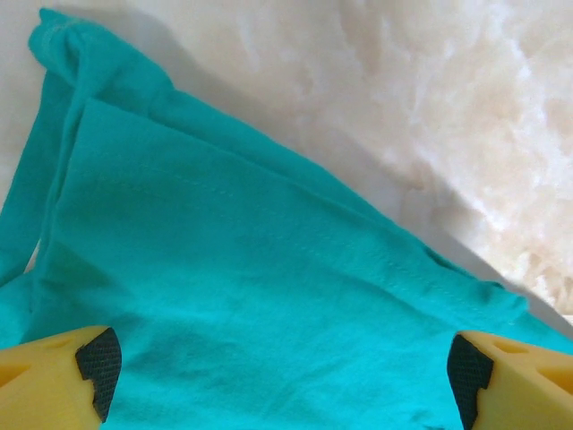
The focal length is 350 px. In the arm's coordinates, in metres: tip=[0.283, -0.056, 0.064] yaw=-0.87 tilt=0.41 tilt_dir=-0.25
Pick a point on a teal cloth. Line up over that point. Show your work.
Teal cloth: pixel (233, 269)
Where the gripper would land: (246, 286)
Error right in the picture ≈ -0.005 m
Error up in the picture ≈ 0.008 m
Picture right, in the arm's axes = (cos(yaw), sin(yaw)) = (cos(-0.87), sin(-0.87)) = (0.645, -0.764)
Picture up, in the arm's axes = (-sin(yaw), cos(yaw)) = (0.764, 0.645)
Move = error right · picture right + error up · picture up = -0.005 · (0.645, -0.764) + 0.008 · (0.764, 0.645) = (0.003, 0.009) m
Goal = tip + move = (0.283, -0.056) + (0.003, 0.009) = (0.286, -0.047) m
Length of the move = √(0.003² + 0.009²) = 0.009 m
Lined up to begin with (within 0.02 m)? 0.009 < 0.02, so yes
